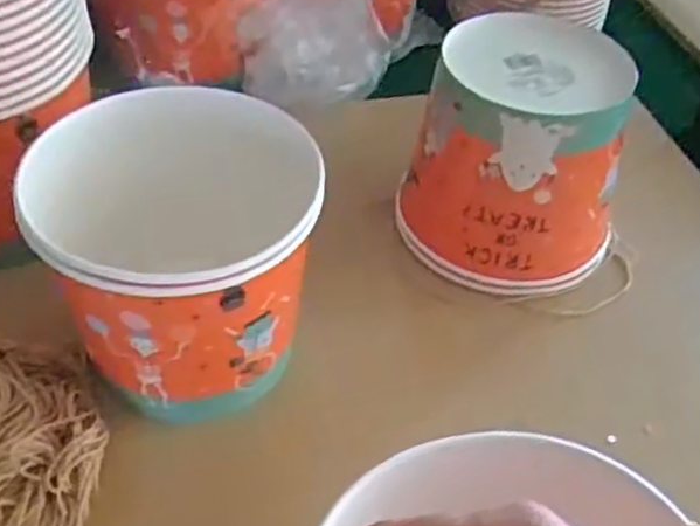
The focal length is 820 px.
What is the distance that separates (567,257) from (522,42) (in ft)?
0.51

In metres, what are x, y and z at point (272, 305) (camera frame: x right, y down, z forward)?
(-0.042, 0.023, 0.447)

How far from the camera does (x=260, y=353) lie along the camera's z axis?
473 millimetres

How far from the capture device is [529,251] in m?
0.56

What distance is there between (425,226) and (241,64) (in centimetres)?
24.7

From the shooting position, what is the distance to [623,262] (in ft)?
2.00

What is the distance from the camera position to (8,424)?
1.490 feet

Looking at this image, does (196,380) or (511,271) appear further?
(511,271)

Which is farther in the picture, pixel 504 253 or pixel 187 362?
pixel 504 253

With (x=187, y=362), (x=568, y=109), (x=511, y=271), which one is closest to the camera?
(x=187, y=362)

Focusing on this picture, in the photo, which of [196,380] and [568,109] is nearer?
[196,380]

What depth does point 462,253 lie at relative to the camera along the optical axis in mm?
579

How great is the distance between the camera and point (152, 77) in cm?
70.0

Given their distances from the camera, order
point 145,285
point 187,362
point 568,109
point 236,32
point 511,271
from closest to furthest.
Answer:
point 145,285
point 187,362
point 568,109
point 511,271
point 236,32

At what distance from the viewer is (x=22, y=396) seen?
465mm

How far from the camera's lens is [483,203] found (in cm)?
54.9

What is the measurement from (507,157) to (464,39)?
96 mm

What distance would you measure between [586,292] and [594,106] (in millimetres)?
142

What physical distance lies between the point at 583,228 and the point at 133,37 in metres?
0.39

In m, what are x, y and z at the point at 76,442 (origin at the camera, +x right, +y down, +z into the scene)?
(-0.151, 0.099, 0.452)

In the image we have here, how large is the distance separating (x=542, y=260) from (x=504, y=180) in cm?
7.4

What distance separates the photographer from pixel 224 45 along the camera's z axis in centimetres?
71.0

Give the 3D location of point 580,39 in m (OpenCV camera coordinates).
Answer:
(0.161, -0.157, 0.570)
